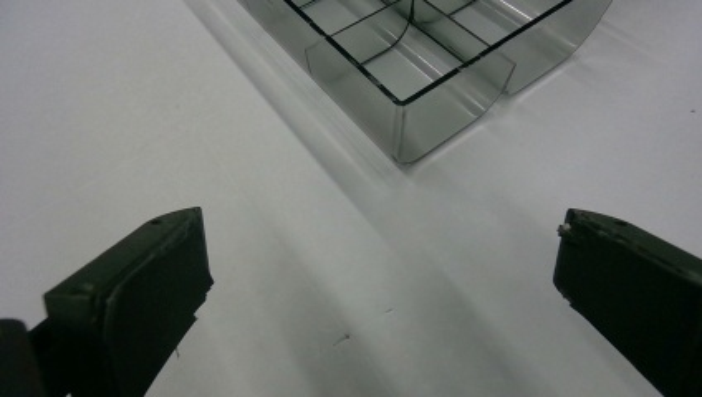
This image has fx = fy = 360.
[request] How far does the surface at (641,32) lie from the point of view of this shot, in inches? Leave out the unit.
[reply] 7.2
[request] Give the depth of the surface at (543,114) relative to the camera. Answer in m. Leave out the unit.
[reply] 0.162
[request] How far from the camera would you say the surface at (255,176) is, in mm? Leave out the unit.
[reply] 156
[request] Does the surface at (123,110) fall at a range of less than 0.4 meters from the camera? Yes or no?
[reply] yes
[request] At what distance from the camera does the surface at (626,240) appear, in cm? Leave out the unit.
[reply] 7.1
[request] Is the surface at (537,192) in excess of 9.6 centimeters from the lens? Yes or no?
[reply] yes
